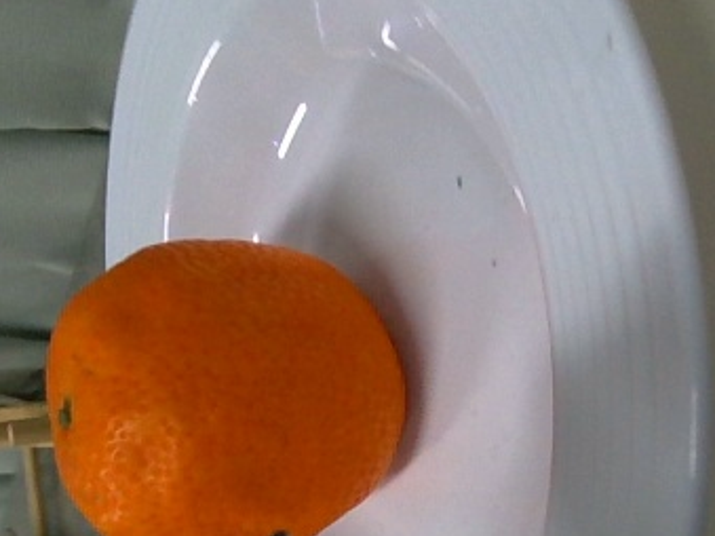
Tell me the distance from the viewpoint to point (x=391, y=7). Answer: 16.0 cm
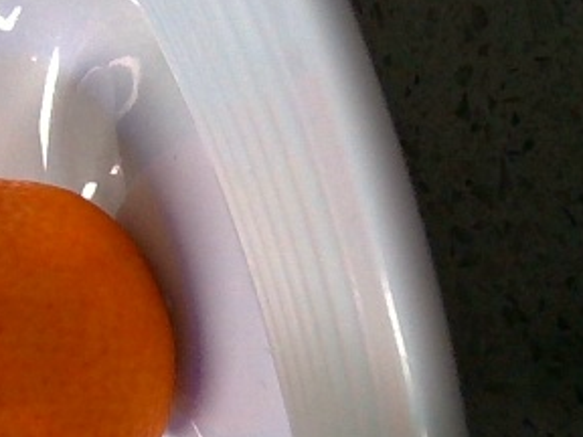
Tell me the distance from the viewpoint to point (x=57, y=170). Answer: 17.6 cm
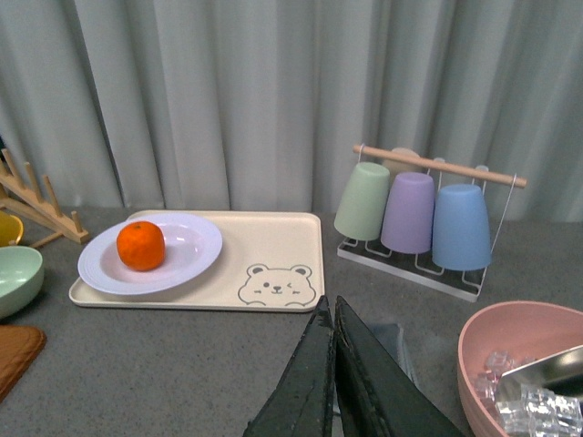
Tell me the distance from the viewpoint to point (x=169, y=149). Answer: 73.2 cm
